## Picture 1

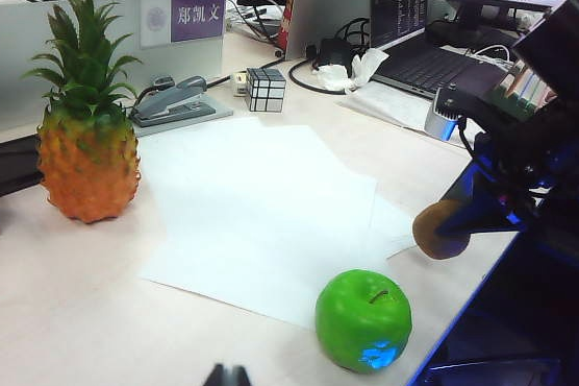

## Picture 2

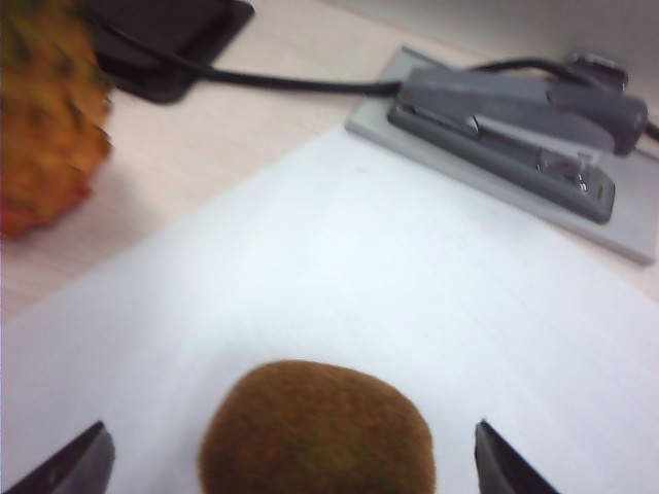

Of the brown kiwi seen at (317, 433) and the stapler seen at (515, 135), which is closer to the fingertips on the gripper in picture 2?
the brown kiwi
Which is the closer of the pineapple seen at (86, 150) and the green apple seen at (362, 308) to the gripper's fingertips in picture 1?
the green apple
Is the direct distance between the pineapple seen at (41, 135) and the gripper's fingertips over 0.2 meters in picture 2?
nope
